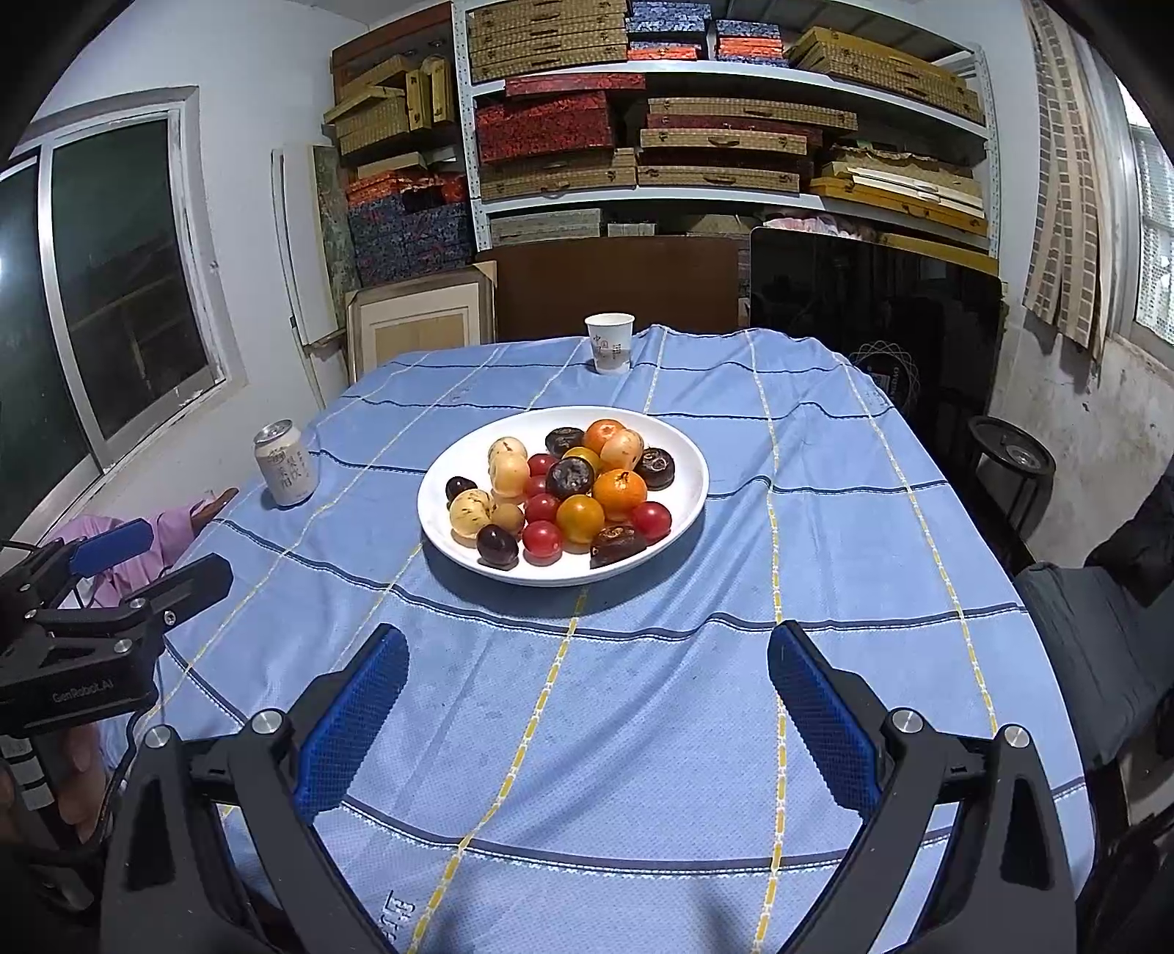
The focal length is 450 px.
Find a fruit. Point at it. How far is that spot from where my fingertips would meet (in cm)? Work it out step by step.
Where the fingertips would meet: pixel (593, 625), depth: about 12.9 cm
Fruit: pixel (580, 514), depth: about 34.9 cm
Ahead = object depth - fingertip depth = 34.9 - 12.9 = 22.0 cm
Right of the fingertips: about -0.8 cm
Down from the fingertips: about -2.5 cm
Total distance = sqrt(ahead^2 + right^2 + down^2) = sqrt(22.0^2 + (-0.8)^2 + (-2.5)^2) = 22.2 cm
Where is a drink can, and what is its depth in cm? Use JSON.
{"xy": [287, 465], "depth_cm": 43.3}
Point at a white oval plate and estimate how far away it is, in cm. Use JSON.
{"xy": [467, 459], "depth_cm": 45.5}
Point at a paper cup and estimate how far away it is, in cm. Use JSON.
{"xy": [609, 329], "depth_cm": 62.9}
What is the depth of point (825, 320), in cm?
123.0
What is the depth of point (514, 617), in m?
0.318
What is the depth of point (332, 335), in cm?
152.1
